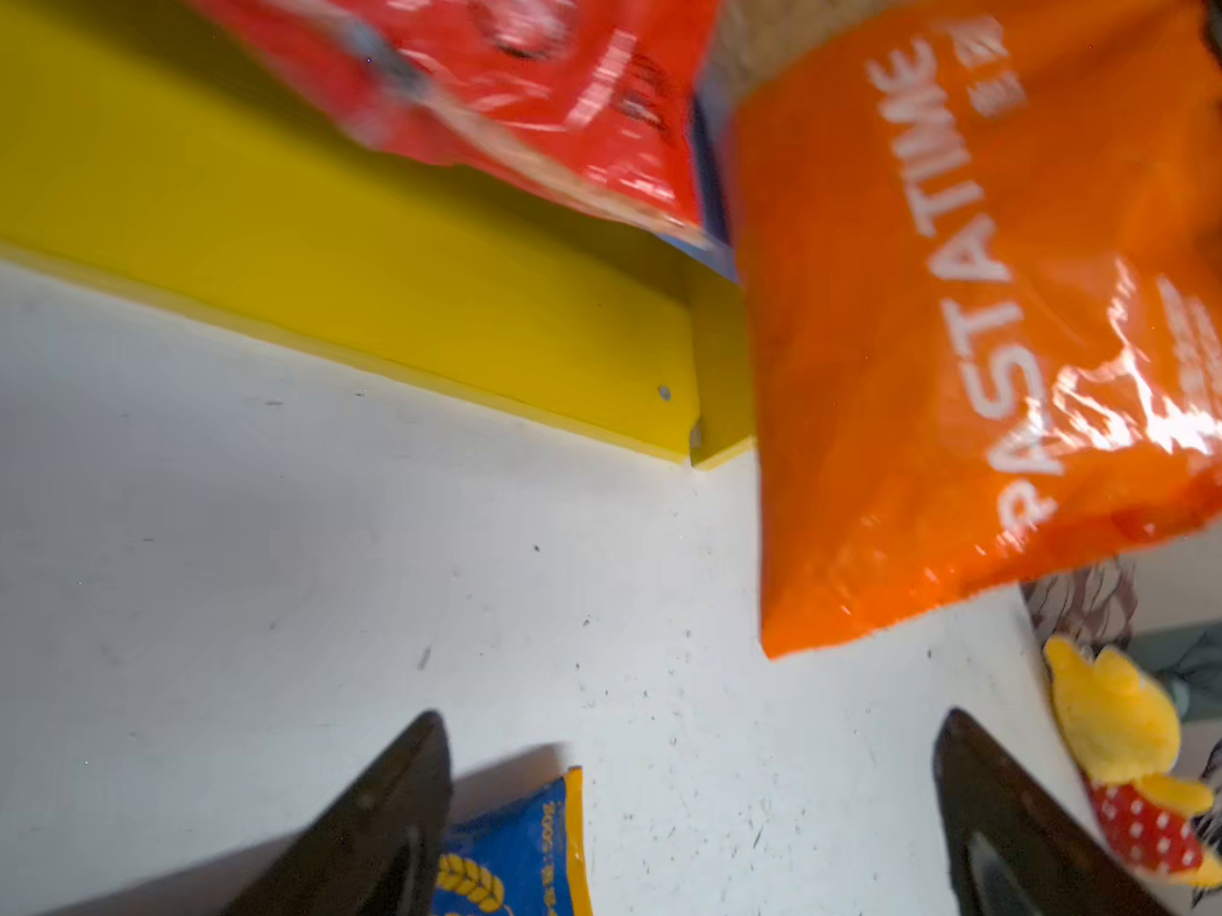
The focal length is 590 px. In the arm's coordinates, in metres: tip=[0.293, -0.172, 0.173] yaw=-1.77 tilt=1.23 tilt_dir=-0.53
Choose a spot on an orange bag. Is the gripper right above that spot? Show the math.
Orange bag: pixel (1057, 350)
Going straight down, the gripper lands at: (355, 799)
Offset right in the image ~ 0.063 m
Offset up in the image ~ 0.075 m
Image right, in the arm's axes = (cos(yaw), sin(yaw)) = (cos(-1.77), sin(-1.77)) = (-0.198, -0.980)
Image up, in the arm's axes = (-sin(yaw), cos(yaw)) = (0.980, -0.198)
Move = offset right * image right + offset up * image up = 0.063 * (-0.198, -0.980) + 0.075 * (0.980, -0.198) = (0.061, -0.077) m
Goal = tip + move = (0.293, -0.172) + (0.061, -0.077) = (0.354, -0.249) m
Length of the move = sqrt(0.061**2 + (-0.077)**2) = 0.098 m
Lined up (within 0.02 m)? 0.098 >= 0.02, so no
